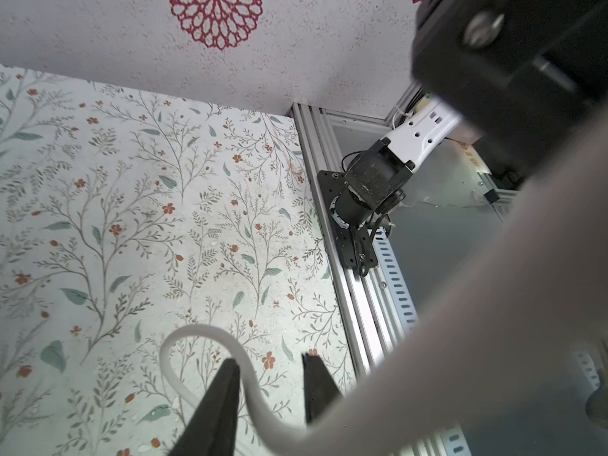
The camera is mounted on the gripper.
Comparing pixel (122, 429) and pixel (178, 292), the more distant object is pixel (178, 292).
A straight line from pixel (105, 317) to pixel (453, 228) would be 63.9 cm long.
In this image, the depth of pixel (485, 195) is roughly 70.0 cm.
Pixel (105, 317) sits 27.7 cm from the camera.
Pixel (453, 228) is at a depth of 58.8 cm.
As the crow flies, pixel (122, 429) to pixel (384, 40) is 73.4 cm.
In camera coordinates, pixel (330, 158) has a depth of 55.6 cm.
The distance from pixel (178, 292) to pixel (330, 158) is 38.9 cm.
